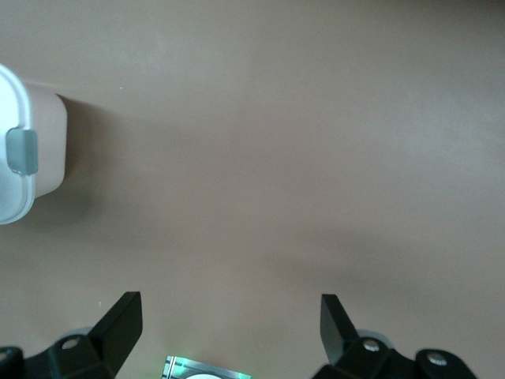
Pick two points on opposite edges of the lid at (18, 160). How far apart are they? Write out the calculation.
True span ~ 20.9 cm
Opposite edges: (18, 80), (18, 219)
Span in the image = 219 - 80 = 139 px
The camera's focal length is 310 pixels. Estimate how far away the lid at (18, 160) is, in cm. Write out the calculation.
Depth = focal length * true span / span in the image = 310 * 20.9 / 139 = 46.6 cm
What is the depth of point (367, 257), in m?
0.616
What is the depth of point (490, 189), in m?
0.583
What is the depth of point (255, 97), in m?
0.561
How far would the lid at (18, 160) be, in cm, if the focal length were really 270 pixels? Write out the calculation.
Depth = focal length * true span / span in the image = 270 * 20.9 / 139 = 40.6 cm
